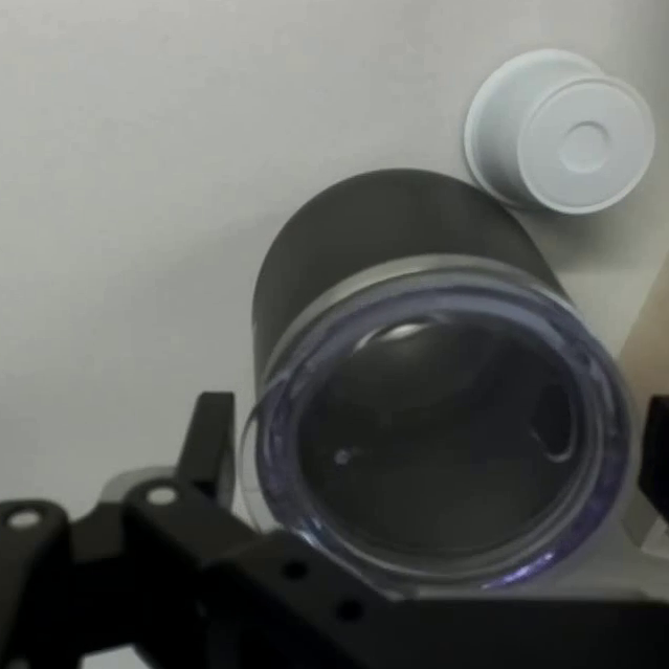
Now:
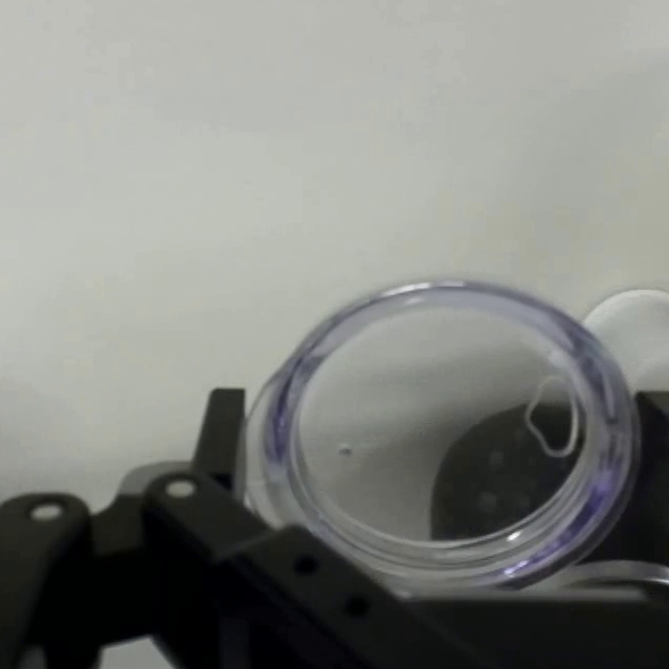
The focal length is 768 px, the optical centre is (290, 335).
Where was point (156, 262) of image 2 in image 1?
out of view
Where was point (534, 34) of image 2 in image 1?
out of view
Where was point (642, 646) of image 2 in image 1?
on the gripper
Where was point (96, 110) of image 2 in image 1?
out of view
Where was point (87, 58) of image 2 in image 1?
out of view
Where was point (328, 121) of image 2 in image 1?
out of view
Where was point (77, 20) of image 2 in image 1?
out of view
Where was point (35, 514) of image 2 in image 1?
on the gripper
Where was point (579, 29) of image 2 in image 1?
out of view
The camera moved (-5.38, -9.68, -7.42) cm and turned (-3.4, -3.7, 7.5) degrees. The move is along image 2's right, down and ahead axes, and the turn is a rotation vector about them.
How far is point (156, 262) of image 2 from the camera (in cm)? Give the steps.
Match in image 1: out of view, so can't triangulate
Depth ≈ 30.2 cm
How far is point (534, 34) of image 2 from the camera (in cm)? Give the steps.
Match in image 1: out of view, so can't triangulate
Depth ≈ 26.4 cm
